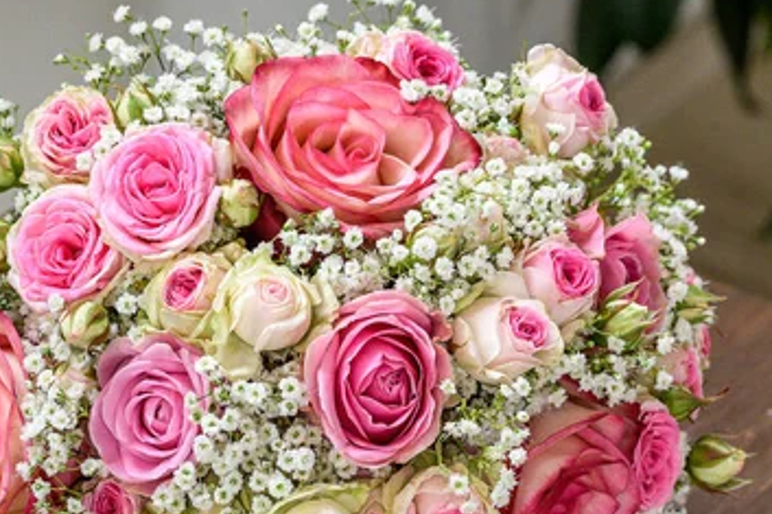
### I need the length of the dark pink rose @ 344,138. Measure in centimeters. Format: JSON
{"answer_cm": 7.3}

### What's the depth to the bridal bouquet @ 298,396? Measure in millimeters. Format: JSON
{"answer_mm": 790}

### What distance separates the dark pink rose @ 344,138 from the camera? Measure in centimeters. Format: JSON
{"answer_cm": 81.1}

